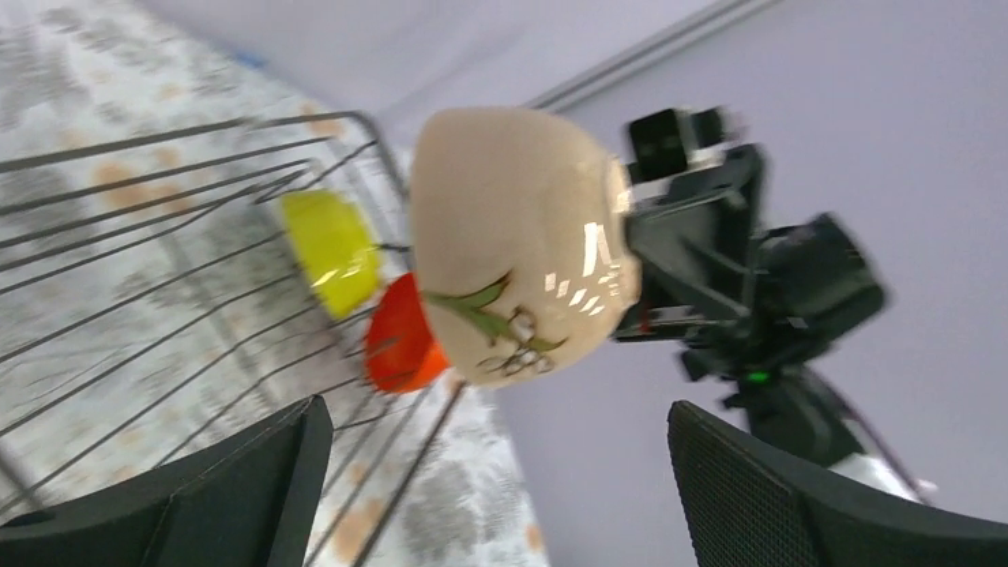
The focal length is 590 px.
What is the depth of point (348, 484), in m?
0.511
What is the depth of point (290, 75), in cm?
63.3
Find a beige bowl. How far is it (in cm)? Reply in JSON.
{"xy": [522, 196], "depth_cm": 19.6}
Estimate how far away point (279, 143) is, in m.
0.589
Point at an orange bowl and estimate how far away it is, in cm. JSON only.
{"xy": [405, 361], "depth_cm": 51.0}
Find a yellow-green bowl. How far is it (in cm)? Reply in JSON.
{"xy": [328, 235], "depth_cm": 45.0}
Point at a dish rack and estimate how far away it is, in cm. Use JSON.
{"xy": [0, 271], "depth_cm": 32.2}
